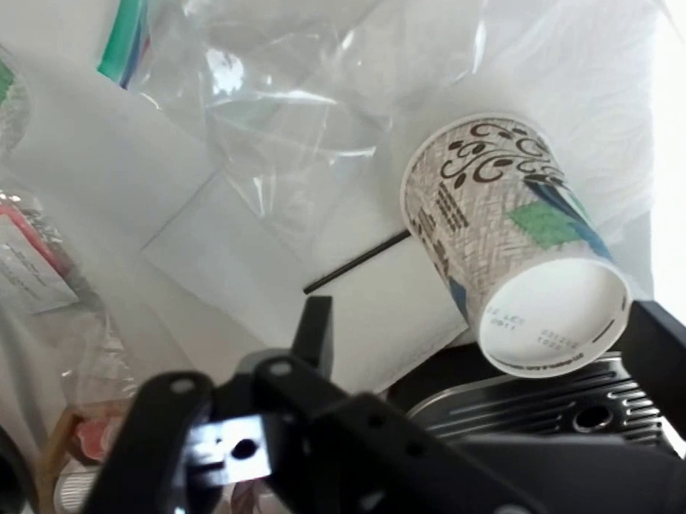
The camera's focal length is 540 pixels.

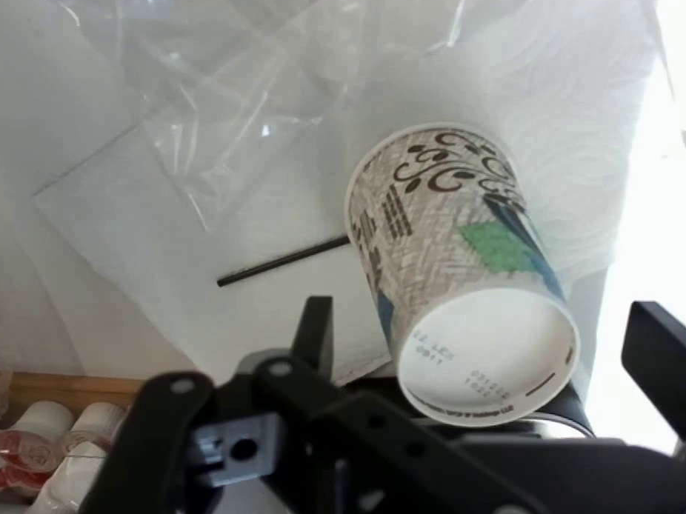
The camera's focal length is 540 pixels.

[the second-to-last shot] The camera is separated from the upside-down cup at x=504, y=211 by 227 mm.
